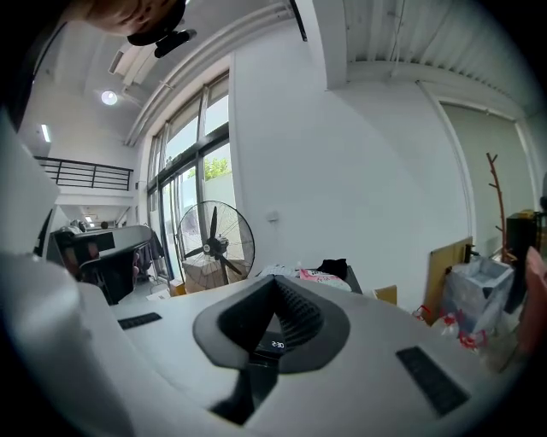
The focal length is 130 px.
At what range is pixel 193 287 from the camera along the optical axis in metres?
1.335

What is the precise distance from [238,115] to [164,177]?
8.607ft

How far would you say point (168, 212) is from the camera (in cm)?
253.4

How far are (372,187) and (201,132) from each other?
2807 mm

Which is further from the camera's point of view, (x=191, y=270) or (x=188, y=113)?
(x=188, y=113)

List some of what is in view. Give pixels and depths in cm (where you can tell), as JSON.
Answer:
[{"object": "small lit display", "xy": [279, 345]}, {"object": "standing fan", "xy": [214, 244], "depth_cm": 106.6}]

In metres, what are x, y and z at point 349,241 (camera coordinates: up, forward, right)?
(-0.218, 0.949, 0.610)

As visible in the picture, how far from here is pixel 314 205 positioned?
1046 millimetres

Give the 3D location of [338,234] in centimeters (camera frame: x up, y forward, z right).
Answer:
(-15.6, 98.3, 51.6)

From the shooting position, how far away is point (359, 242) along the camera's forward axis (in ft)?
3.021

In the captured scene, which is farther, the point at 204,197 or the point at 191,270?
the point at 204,197

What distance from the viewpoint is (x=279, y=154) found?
1144 mm

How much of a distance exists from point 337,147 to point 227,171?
153.2cm

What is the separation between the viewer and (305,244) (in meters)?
1.086

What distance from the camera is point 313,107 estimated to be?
999mm

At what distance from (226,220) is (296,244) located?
2.232ft

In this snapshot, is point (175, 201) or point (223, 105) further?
point (175, 201)

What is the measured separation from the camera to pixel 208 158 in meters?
2.027
